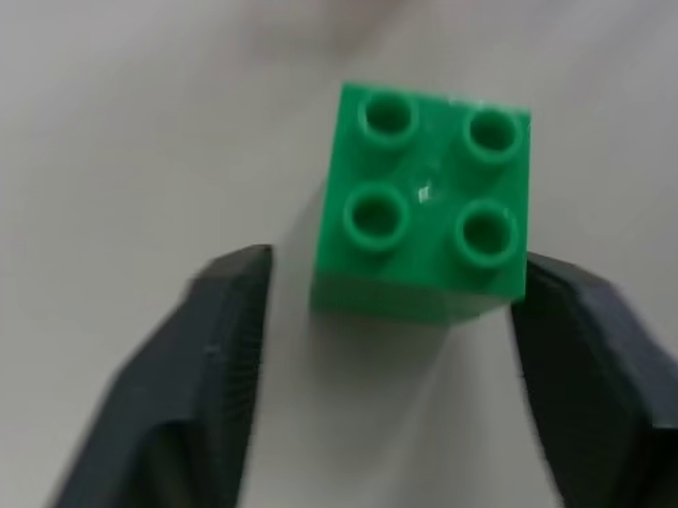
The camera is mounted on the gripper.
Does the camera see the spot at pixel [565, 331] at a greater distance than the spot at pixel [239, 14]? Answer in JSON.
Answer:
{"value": false}
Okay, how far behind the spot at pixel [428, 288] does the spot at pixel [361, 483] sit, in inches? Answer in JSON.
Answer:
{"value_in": 0.9}
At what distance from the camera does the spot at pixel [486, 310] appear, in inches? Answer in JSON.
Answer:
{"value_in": 3.6}
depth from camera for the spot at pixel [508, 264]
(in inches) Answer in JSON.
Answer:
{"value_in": 3.1}
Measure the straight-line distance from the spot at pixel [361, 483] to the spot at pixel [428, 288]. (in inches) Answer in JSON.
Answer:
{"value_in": 1.8}
